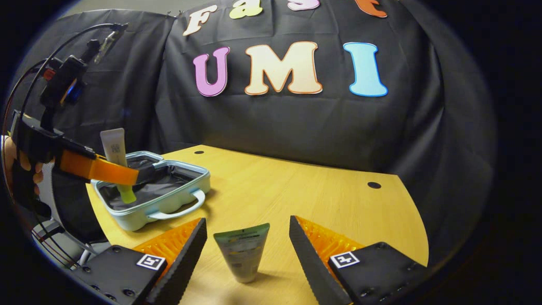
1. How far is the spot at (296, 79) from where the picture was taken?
69.7 cm
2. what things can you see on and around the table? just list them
small open case, two tubes, grippers, letters on a black curtain
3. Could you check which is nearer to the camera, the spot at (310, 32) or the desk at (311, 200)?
the desk at (311, 200)
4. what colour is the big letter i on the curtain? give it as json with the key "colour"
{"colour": "light blue"}
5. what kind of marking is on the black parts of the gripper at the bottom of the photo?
each one has a square black and white marker on it, like a printed tag.
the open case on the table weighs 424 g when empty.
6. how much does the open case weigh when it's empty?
the open case weighs 424 g when empty.
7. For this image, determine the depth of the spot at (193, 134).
97.3 cm
